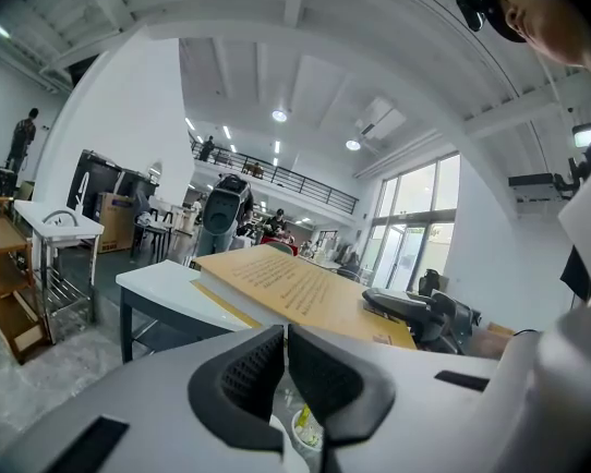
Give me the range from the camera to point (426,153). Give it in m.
3.64 metres
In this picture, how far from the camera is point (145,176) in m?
1.88 metres
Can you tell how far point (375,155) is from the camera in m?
5.15 metres
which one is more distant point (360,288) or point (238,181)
point (238,181)
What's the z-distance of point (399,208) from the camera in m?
4.86 metres
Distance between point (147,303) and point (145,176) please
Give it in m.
2.54 metres
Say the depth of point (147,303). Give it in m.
0.46 metres
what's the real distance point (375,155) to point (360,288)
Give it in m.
6.31 metres
